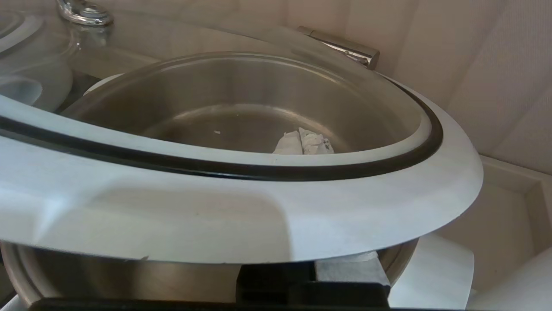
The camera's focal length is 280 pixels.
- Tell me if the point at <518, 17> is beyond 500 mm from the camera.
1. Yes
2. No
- 2
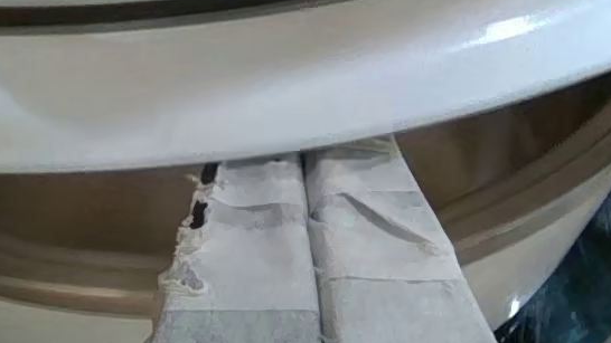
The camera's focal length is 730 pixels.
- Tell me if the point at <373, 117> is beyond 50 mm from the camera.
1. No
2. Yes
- 2
